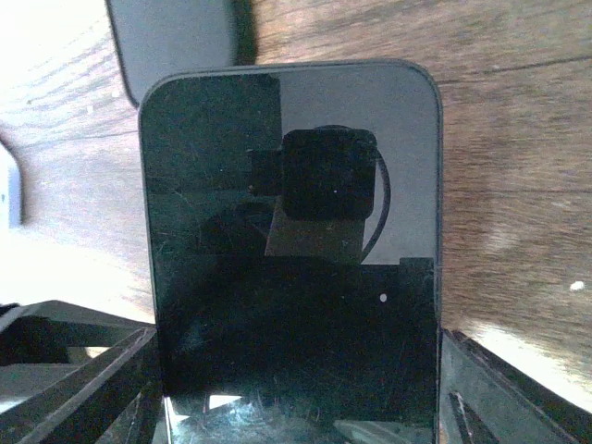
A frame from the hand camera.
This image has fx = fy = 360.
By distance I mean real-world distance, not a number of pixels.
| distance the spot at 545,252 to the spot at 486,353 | 0.04 m |
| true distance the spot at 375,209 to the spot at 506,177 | 0.04 m |
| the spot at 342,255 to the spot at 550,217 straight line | 0.06 m |
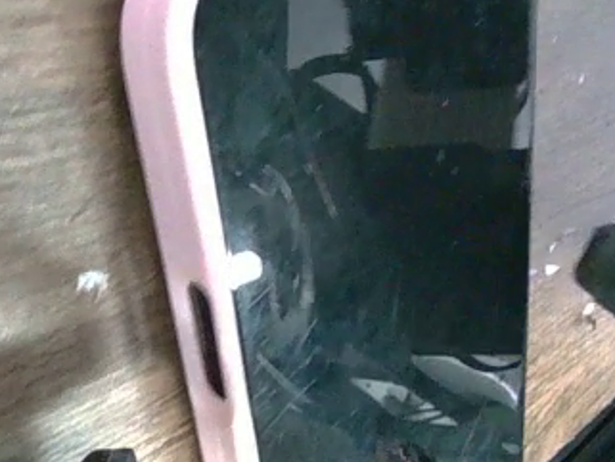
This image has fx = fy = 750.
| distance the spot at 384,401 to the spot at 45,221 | 0.07 m |
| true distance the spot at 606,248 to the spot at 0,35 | 0.14 m |
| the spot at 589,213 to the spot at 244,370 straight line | 0.15 m |
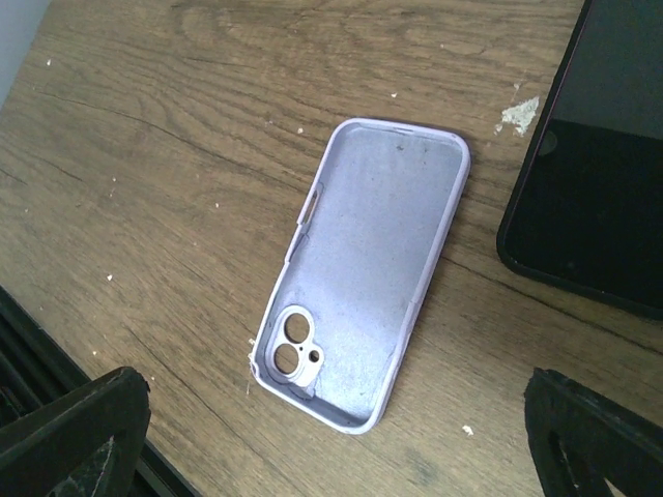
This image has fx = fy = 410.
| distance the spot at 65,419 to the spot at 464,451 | 0.16 m |
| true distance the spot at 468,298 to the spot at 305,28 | 0.20 m |
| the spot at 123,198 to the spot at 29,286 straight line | 0.13 m |
